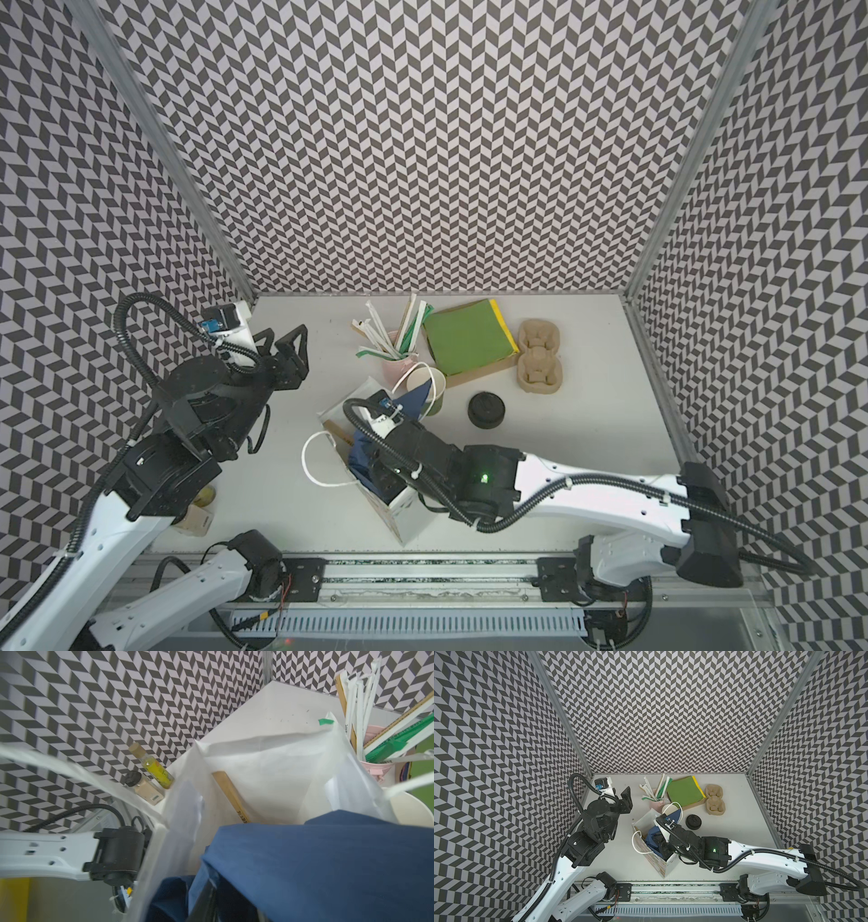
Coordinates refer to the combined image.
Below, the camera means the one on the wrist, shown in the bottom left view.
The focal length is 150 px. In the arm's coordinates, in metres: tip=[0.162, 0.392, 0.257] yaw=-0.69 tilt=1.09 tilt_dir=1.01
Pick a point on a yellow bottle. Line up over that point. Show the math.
Yellow bottle: at (157, 768)
Where the gripper would land: (256, 896)
Offset right in the image ≈ -0.235 m
Offset up in the image ≈ 0.273 m
Image right, in the arm's axes = (cos(yaw), sin(yaw)) = (cos(-0.69), sin(-0.69)) = (0.771, -0.637)
Image up, in the arm's axes = (-sin(yaw), cos(yaw)) = (0.637, 0.771)
Move = offset right × image right + offset up × image up = -0.235 × (0.771, -0.637) + 0.273 × (0.637, 0.771) = (-0.007, 0.360) m
Target = tip + move = (0.162, 0.392) + (-0.007, 0.360) = (0.155, 0.752) m
Length of the move = √((-0.007)² + 0.360²) = 0.360 m
Lined up before the move (within 0.02 m)? 0.360 ≥ 0.02, so no
